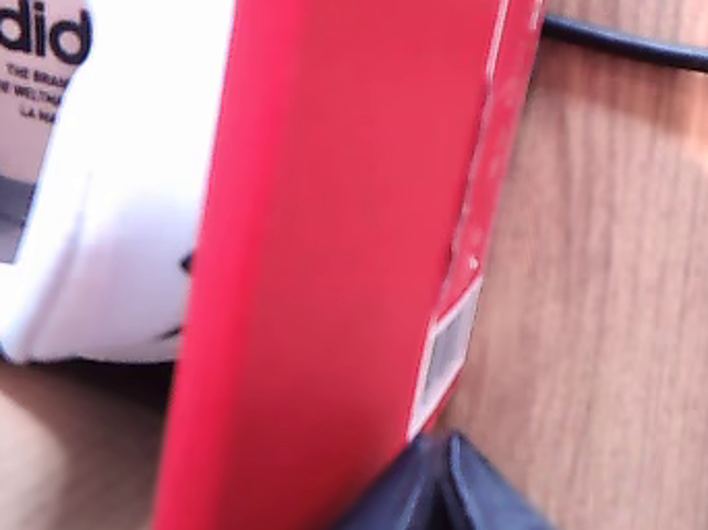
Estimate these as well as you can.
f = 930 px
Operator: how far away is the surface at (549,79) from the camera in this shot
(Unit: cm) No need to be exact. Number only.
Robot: 18
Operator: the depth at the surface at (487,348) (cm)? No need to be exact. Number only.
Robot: 19
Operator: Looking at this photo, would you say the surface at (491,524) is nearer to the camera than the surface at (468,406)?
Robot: yes
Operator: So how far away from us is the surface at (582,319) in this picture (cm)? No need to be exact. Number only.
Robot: 18
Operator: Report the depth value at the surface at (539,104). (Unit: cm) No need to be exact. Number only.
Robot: 18
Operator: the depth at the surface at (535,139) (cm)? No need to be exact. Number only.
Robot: 18
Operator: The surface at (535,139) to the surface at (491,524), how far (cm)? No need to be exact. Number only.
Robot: 10
